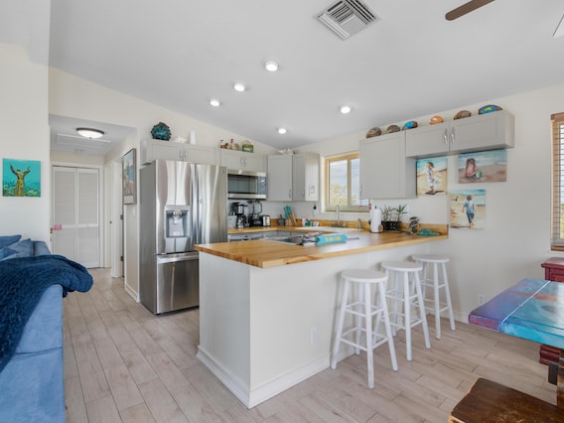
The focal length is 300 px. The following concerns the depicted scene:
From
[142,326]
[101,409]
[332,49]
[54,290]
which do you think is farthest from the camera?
[142,326]

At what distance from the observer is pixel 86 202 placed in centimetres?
580

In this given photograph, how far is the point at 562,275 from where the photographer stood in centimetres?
241

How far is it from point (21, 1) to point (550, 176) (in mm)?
4672

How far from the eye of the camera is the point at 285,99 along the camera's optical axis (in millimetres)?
3585

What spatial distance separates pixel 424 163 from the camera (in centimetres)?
356

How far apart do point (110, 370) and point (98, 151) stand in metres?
4.49

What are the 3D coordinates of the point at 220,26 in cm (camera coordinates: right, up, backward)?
(-50, 153, -247)

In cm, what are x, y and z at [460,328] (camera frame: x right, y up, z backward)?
(187, -122, -316)

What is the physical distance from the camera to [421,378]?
220 cm

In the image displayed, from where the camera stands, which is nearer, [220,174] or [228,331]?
[228,331]

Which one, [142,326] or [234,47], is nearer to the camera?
[234,47]

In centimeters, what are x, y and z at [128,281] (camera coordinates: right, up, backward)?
(-234, -107, -454)

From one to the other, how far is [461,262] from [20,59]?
16.3 feet

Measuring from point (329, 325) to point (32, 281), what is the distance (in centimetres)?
194

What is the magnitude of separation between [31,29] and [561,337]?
3780mm

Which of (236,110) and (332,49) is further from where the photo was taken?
(236,110)

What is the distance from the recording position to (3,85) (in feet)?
9.20

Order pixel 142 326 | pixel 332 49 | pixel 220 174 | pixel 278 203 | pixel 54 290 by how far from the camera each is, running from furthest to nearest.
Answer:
pixel 278 203 → pixel 220 174 → pixel 142 326 → pixel 332 49 → pixel 54 290

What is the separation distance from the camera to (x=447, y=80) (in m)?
2.80

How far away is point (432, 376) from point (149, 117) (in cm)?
431

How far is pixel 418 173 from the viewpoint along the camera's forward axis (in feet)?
11.9

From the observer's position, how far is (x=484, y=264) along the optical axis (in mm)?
3162
